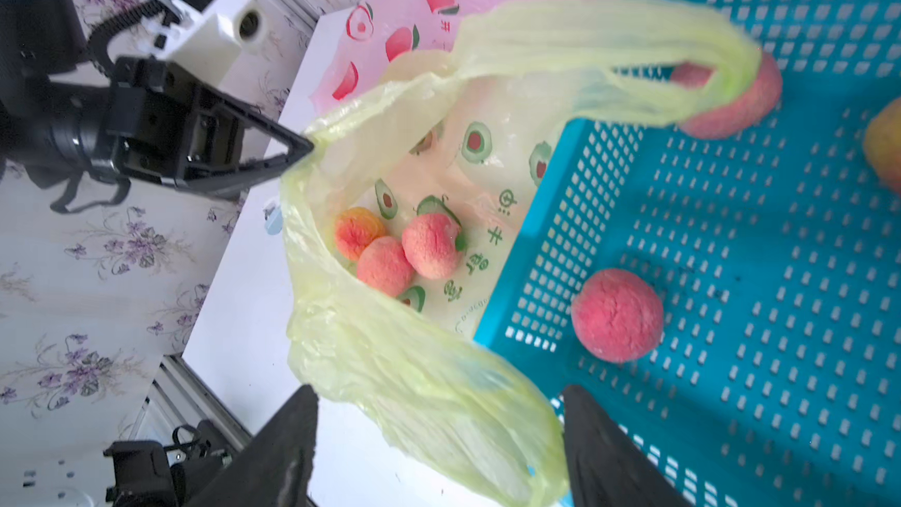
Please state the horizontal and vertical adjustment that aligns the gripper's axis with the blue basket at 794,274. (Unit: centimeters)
Shift 25.1 cm right and 6.2 cm down.
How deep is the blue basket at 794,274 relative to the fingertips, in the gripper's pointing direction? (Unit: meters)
Something like 0.138 m.
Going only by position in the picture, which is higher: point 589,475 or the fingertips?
In the picture, the fingertips appear higher than point 589,475.
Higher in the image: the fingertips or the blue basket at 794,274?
The blue basket at 794,274 is higher in the image.
